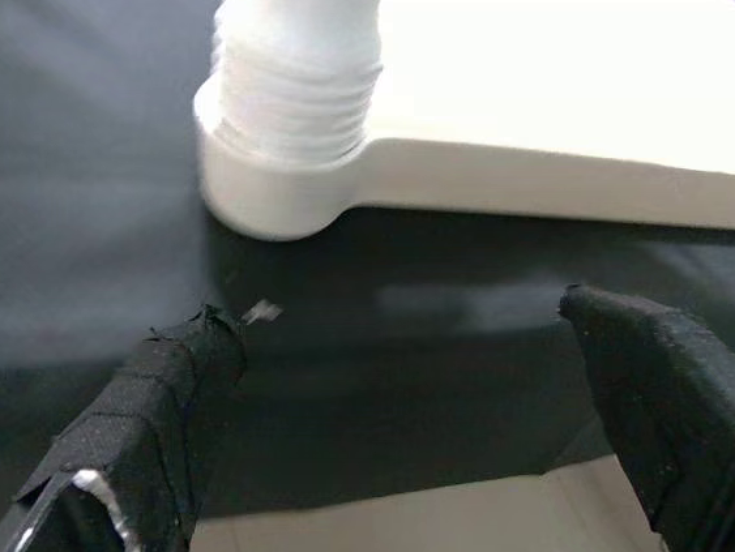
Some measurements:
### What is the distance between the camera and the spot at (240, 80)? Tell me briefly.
From the lens, the spot at (240, 80) is about 14.6 cm away.

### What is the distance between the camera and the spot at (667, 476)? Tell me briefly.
From the lens, the spot at (667, 476) is about 7.4 cm away.

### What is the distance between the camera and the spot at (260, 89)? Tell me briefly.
From the lens, the spot at (260, 89) is about 14.4 cm away.

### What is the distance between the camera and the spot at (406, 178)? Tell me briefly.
From the lens, the spot at (406, 178) is about 19.5 cm away.

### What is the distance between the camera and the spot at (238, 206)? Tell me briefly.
From the lens, the spot at (238, 206) is about 17.2 cm away.

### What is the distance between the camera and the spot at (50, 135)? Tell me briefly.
From the lens, the spot at (50, 135) is about 18.8 cm away.

